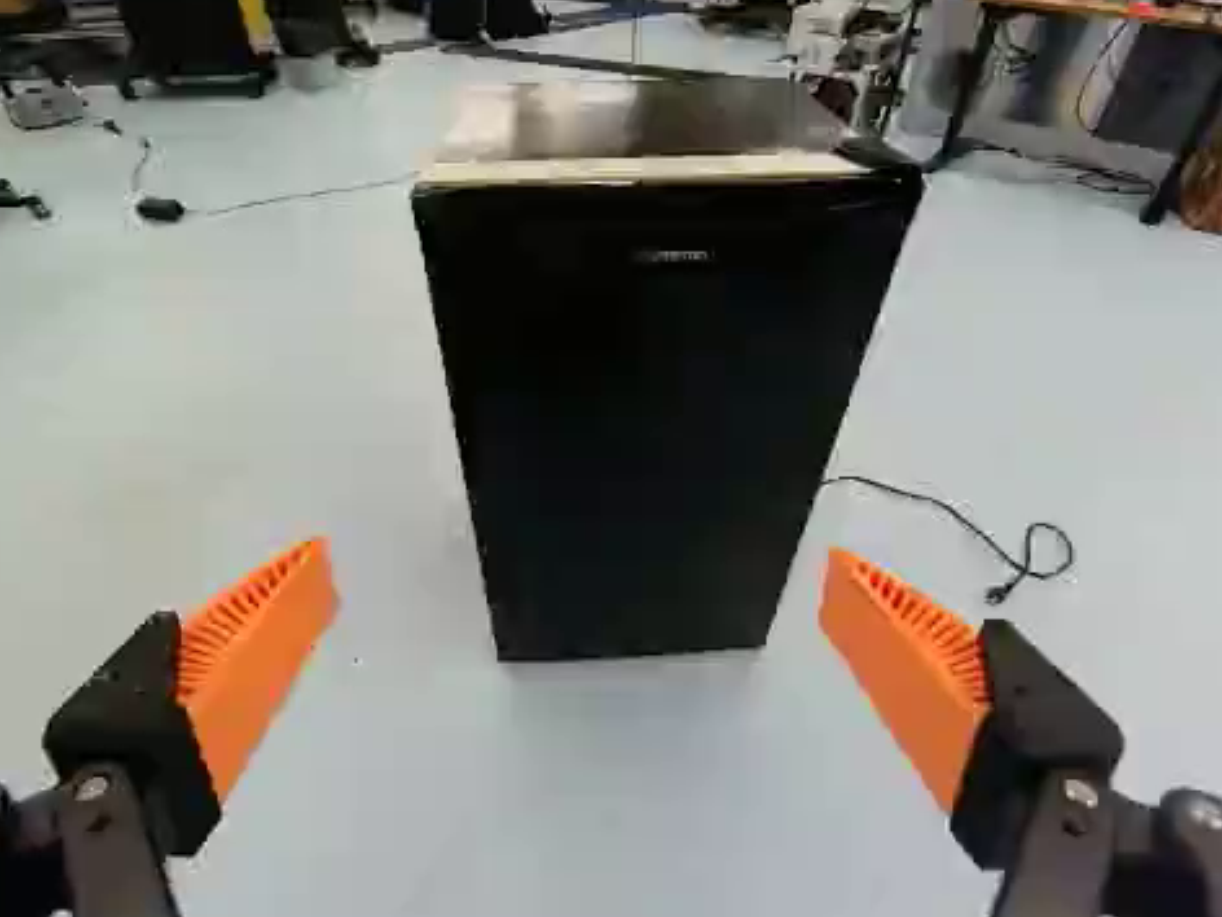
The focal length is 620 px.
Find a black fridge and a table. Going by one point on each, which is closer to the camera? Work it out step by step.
Black fridge: pixel (664, 400), depth ≈ 71.1 cm
Table: pixel (1130, 14), depth ≈ 227.1 cm
Compare the depths: 71.1 < 227.1
Closer to the camera: black fridge
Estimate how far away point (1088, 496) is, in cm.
137.8
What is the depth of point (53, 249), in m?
2.350
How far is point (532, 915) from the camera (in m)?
0.775
